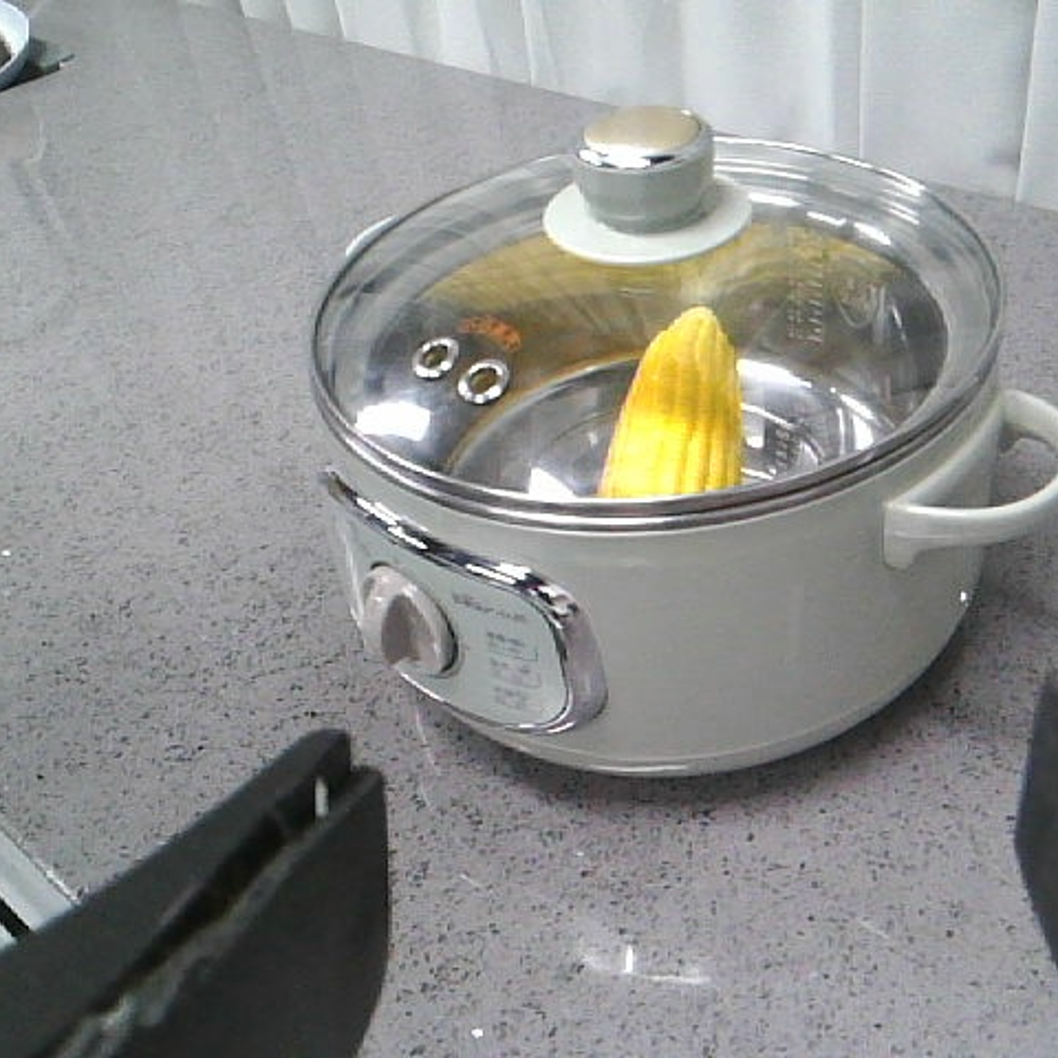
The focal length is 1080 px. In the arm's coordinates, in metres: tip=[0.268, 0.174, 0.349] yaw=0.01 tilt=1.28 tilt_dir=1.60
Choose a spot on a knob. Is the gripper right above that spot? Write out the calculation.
Knob: pixel (404, 627)
Where the gripper would land: below the image
Gap right in the image ≈ -0.097 m
Gap up in the image ≈ 0.171 m
Image right, in the arm's axes = (cos(yaw), sin(yaw)) = (cos(0.01), sin(0.01)) = (1.000, 0.010)
Image up, in the arm's axes = (-sin(yaw), cos(yaw)) = (-0.010, 1.000)
Move = gap right * image right + gap up * image up = -0.097 * (1.000, 0.010) + 0.171 * (-0.010, 1.000) = (-0.099, 0.170) m
Goal = tip + move = (0.268, 0.174) + (-0.099, 0.170) = (0.169, 0.344) m
Distance to move = sqrt((-0.099)^2 + 0.170^2) = 0.197 m
Lined up (within 0.02 m)? 0.197 >= 0.02, so no
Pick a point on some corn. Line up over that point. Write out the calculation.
Corn: pixel (677, 439)
Where the gripper would land: below the image
Gap right in the image ≈ -0.011 m
Gap up in the image ≈ 0.250 m
Image right, in the arm's axes = (cos(yaw), sin(yaw)) = (cos(0.01), sin(0.01)) = (1.000, 0.010)
Image up, in the arm's axes = (-sin(yaw), cos(yaw)) = (-0.010, 1.000)
Move = gap right * image right + gap up * image up = -0.011 * (1.000, 0.010) + 0.250 * (-0.010, 1.000) = (-0.013, 0.250) m
Goal = tip + move = (0.268, 0.174) + (-0.013, 0.250) = (0.255, 0.424) m
Distance to move = sqrt((-0.013)^2 + 0.250^2) = 0.250 m
Lined up before moving (within 0.02 m)? 0.250 >= 0.02, so no
